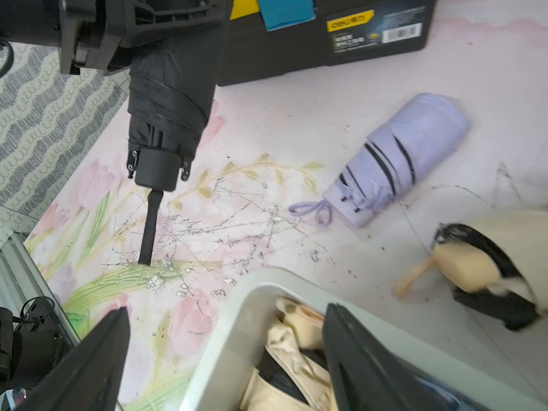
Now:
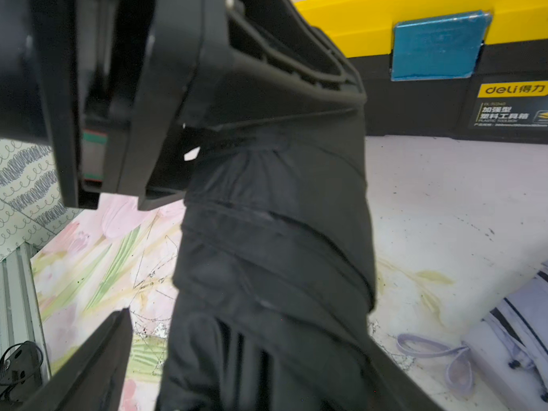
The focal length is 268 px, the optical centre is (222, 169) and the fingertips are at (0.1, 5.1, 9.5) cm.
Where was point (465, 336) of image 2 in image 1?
[324, 193]
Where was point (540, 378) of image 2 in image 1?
[353, 200]
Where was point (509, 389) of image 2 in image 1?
[341, 213]
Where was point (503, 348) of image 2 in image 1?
[340, 192]
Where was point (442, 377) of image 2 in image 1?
[314, 222]
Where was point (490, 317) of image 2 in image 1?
[337, 178]
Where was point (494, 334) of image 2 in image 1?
[336, 186]
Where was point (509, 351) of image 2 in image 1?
[342, 193]
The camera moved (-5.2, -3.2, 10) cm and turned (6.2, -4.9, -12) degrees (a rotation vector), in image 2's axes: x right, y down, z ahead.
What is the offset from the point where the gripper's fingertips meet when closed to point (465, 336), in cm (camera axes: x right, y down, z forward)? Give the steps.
Same point in image 1: (324, 193)
Lens distortion: small
With the camera's turn undone = (324, 193) rotated by (-6.2, 4.9, 12) degrees = (343, 248)
Shift in x = 343 - 465 = -122 px
Pixels from centre = 343 - 222 = 121 px
Depth = (focal length · move right - pixels from centre · move ahead) / shift = (268 · (-5.2) - 121 · 10) / (-122) = (-1393.6 - 1210) / (-122) = -2603.6 / (-122) = 21.3 cm
Right of the camera ≈ 19.3 cm
Down from the camera ≈ 12.4 cm
Offset = (right, down, depth) - fingertips = (19.3, 12.4, 21.3) - (0.1, 5.1, 9.5) = (19.2, 7.3, 11.8) cm
Would closing now pinch that exact spot? no
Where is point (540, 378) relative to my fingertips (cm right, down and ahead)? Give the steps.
Same point in image 1: (353, 200)
Lens distortion: small
With the camera's turn undone = (353, 200) rotated by (-6.2, 4.9, 12) degrees = (373, 263)
Shift in x = 373 - 540 = -167 px
Pixels from centre = 373 - 222 = 151 px
Depth = (focal length · move right - pixels from centre · move ahead) / shift = (268 · (-5.2) - 151 · 10) / (-167) = (-1393.6 - 1510) / (-167) = -2903.6 / (-167) = 17.4 cm
Right of the camera ≈ 20.6 cm
Down from the camera ≈ 12.7 cm
Offset = (right, down, depth) - fingertips = (20.6, 12.7, 17.4) - (0.1, 5.1, 9.5) = (20.5, 7.6, 7.9) cm
Would closing now pinch that exact spot? no
